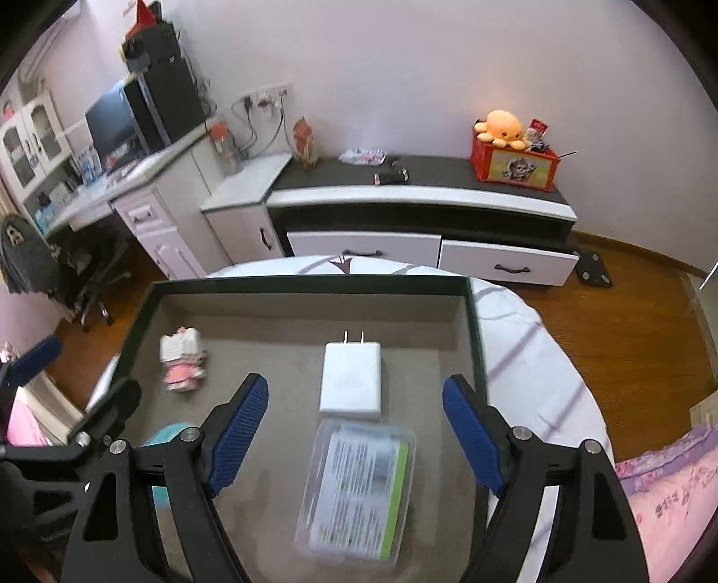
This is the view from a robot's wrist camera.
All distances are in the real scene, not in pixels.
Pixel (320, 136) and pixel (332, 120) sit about 9.4 centimetres from each other.
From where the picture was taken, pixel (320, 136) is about 103.9 centimetres away.
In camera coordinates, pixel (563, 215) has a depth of 75.3 centimetres.
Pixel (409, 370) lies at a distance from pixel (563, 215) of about 98.6 centimetres.
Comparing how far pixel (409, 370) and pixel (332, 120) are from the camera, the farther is pixel (332, 120).
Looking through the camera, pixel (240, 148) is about 108.9 centimetres away.
